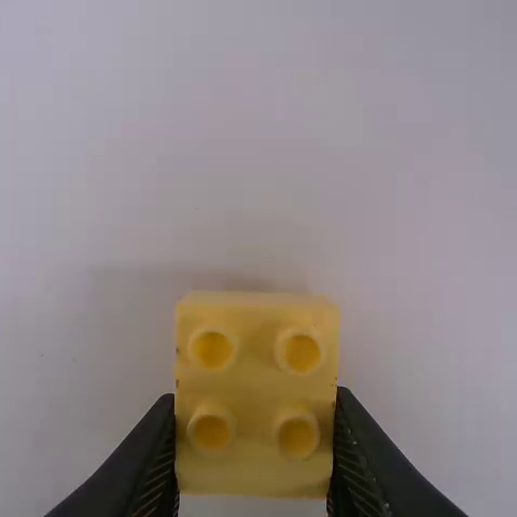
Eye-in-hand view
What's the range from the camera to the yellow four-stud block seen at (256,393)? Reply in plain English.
Somewhere near 3.2 inches.

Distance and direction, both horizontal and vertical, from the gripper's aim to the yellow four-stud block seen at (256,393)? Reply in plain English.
That's 0.0 inches to the right and 0.6 inches up.

